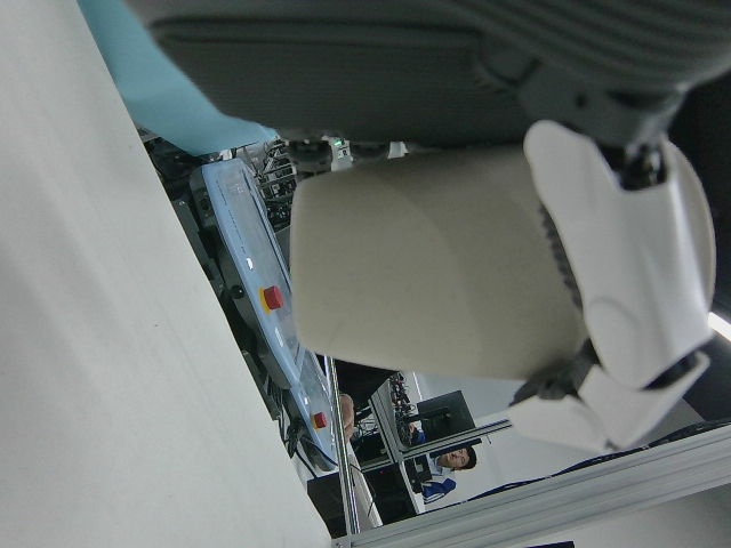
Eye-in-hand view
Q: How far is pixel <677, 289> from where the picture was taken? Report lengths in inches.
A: 3.1 in.
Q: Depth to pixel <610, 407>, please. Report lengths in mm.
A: 94 mm.
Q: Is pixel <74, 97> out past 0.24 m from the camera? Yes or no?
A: Yes.
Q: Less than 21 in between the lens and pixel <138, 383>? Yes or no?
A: Yes.
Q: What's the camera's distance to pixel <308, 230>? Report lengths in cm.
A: 12.4 cm.
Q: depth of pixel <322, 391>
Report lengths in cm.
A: 114.0 cm.
